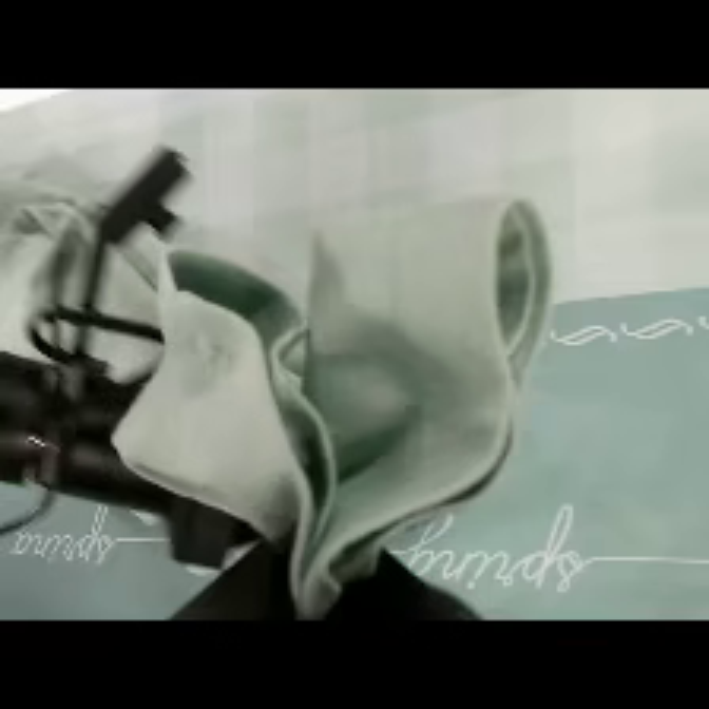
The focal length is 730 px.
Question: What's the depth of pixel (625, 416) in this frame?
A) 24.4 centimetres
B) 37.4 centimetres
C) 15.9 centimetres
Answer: B)

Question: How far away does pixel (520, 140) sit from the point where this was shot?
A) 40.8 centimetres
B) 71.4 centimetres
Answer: A)

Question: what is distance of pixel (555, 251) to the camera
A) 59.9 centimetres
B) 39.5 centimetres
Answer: B)

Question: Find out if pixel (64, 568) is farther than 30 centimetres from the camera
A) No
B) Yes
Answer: B)

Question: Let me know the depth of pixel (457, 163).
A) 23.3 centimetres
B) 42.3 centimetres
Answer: B)

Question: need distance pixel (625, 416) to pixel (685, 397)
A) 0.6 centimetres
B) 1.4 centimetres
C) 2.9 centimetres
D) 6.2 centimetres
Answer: C)

